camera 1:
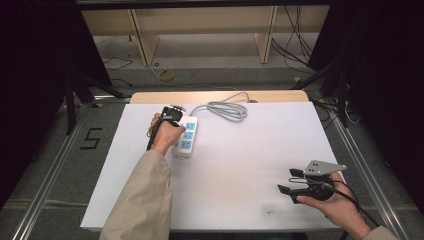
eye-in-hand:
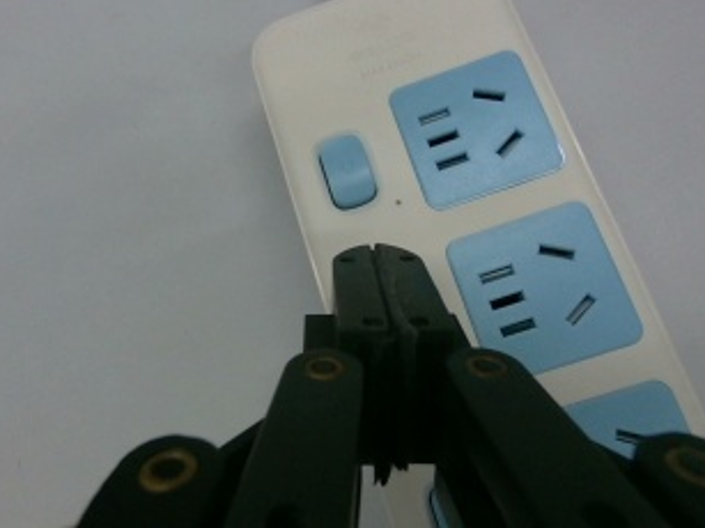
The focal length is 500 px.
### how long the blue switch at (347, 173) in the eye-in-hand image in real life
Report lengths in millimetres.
19 millimetres

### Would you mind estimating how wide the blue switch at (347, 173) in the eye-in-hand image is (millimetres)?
11 millimetres

